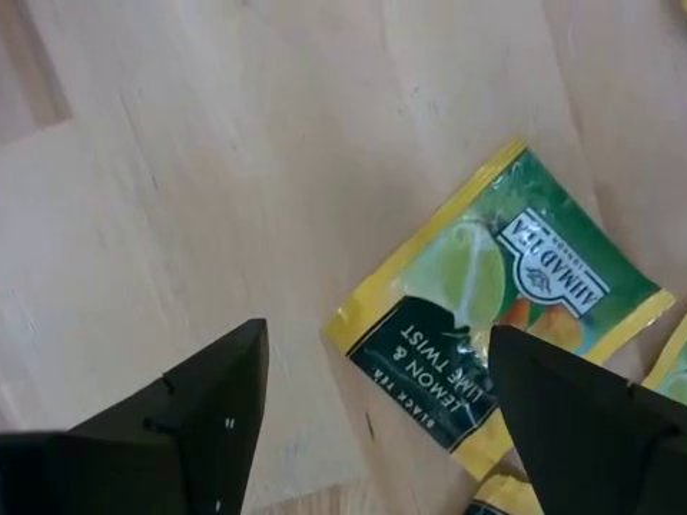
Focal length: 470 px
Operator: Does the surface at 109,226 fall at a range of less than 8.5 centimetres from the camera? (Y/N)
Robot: N
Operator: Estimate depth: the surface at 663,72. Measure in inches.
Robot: 4.9 inches
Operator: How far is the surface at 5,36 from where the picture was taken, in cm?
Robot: 12.6 centimetres
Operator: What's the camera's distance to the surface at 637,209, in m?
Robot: 0.130 metres
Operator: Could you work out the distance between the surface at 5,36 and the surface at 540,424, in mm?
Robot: 163 millimetres
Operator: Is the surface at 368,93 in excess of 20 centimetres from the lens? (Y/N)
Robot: N
